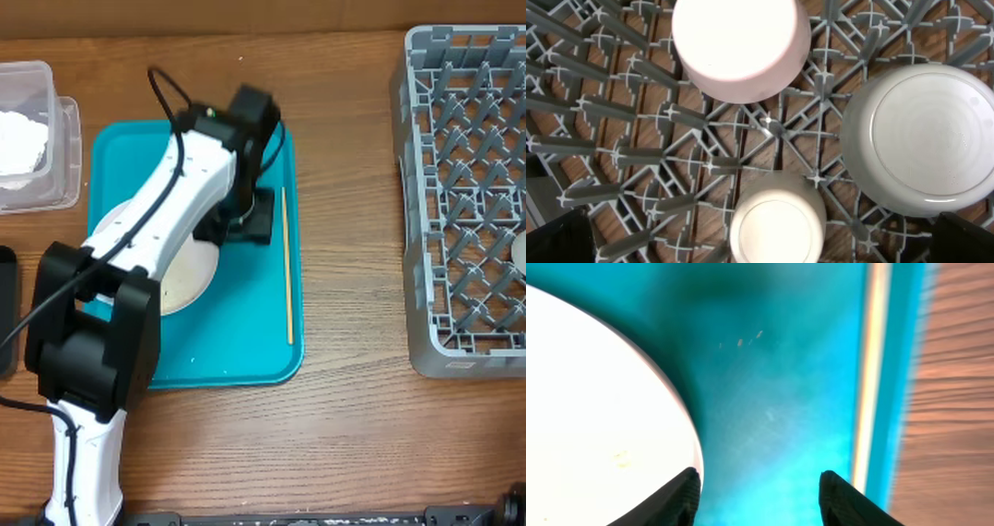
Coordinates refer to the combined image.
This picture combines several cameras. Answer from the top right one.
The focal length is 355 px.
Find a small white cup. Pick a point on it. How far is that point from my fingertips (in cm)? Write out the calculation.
Where the fingertips would meet: at (760, 229), depth ≈ 9.5 cm
Small white cup: at (777, 231), depth ≈ 21.5 cm
Forward = object depth − fingertip depth = 21.5 − 9.5 = 12.0 cm
Right of the fingertips ≈ 1.0 cm
Down from the fingertips ≈ 4.6 cm
Straight-line distance = √(forward² + right² + down²) = √(12.0² + 1.0² + 4.6²) = 12.9 cm
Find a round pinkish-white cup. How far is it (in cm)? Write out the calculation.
Location: (740, 29)
Opposite edges: (679, 58), (801, 5)
Span in the image = √((801 − 679)² + (58 − 5)²) = 133 px
Physical span ≈ 10.3 cm
Depth = focal length × physical span / span in the image = 355 × 10.3 / 133 = 27.5 cm
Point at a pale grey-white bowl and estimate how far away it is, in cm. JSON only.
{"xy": [927, 141], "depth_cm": 23.0}
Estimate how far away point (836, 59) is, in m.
0.335
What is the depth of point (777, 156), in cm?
32.8
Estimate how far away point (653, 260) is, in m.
0.325
